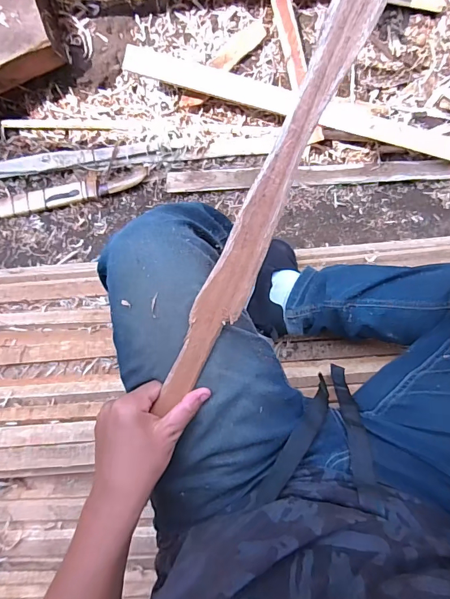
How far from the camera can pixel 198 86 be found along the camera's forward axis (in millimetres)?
941

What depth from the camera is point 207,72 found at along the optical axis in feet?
3.048

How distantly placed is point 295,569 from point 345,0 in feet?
1.474

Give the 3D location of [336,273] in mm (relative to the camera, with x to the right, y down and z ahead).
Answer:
(184, -43, 614)

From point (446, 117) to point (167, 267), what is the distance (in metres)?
0.963

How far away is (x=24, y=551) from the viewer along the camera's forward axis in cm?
67.7

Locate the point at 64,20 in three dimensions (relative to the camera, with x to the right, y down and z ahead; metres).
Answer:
(-0.392, -0.695, 0.956)

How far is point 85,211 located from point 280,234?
0.532 meters

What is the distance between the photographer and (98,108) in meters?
1.031

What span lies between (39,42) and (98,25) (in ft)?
0.542

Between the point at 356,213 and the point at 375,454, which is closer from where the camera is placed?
the point at 375,454

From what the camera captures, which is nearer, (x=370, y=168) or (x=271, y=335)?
(x=271, y=335)

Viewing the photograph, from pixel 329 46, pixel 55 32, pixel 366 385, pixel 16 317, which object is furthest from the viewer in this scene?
pixel 55 32

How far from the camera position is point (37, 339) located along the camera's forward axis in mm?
772

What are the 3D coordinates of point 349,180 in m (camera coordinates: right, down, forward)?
(0.332, -0.316, 0.983)

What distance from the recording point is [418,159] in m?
0.973

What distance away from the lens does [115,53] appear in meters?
0.955

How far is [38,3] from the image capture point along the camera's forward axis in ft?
2.828

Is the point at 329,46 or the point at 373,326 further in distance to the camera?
the point at 373,326

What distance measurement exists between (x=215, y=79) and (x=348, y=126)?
0.346m

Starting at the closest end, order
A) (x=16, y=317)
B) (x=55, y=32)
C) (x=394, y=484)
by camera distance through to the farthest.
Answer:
1. (x=394, y=484)
2. (x=16, y=317)
3. (x=55, y=32)

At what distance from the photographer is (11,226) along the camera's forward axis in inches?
42.47

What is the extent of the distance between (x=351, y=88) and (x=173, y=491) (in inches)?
37.45
